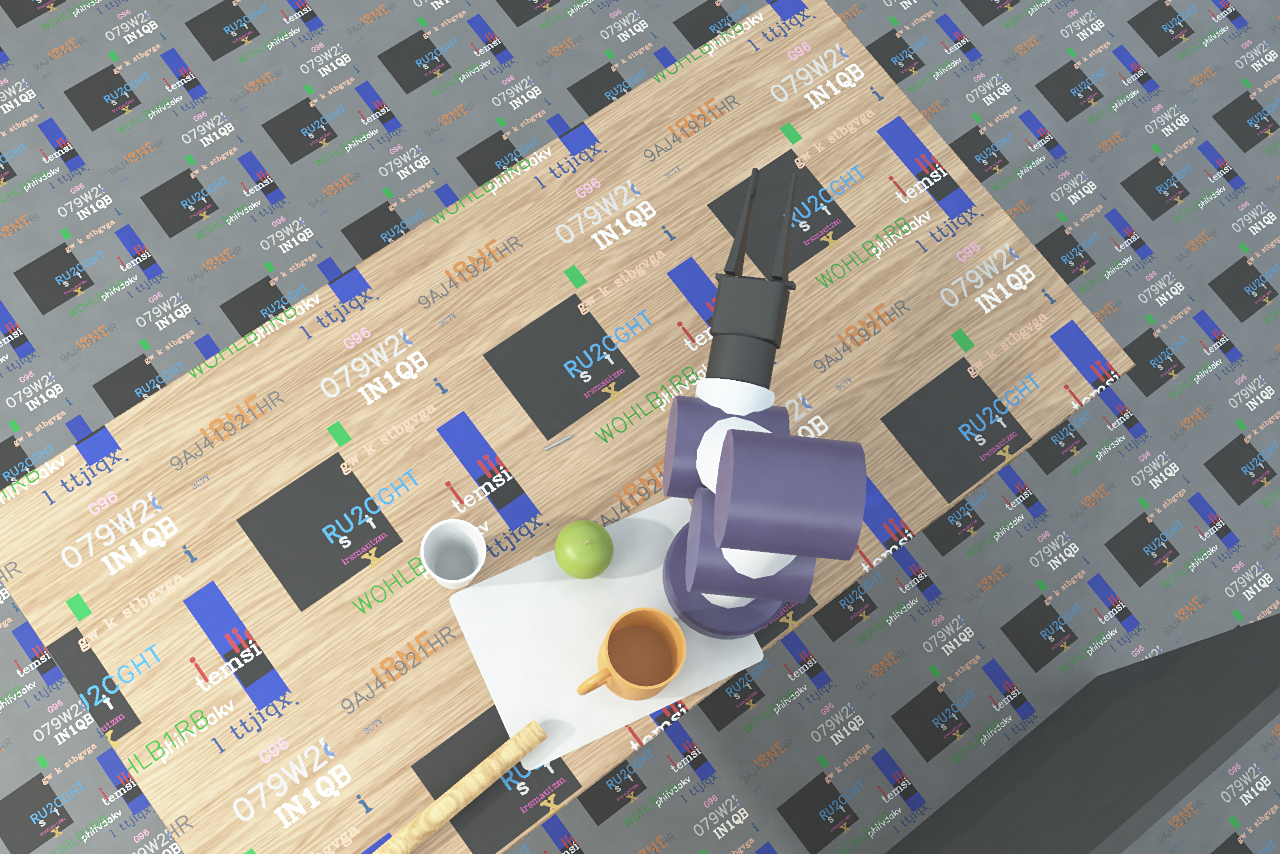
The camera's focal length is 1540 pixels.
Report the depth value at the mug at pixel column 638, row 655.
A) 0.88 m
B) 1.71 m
B
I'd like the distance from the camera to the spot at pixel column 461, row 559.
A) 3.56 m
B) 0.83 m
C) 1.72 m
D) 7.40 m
C
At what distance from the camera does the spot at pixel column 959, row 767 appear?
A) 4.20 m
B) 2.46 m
B
